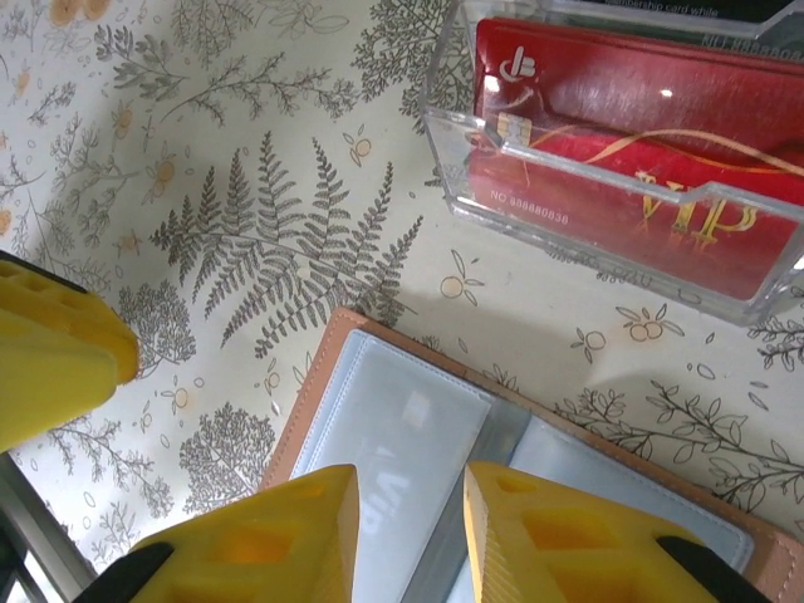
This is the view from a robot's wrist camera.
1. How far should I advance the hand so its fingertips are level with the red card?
5 centimetres
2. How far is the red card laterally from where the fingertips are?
right: 6 centimetres
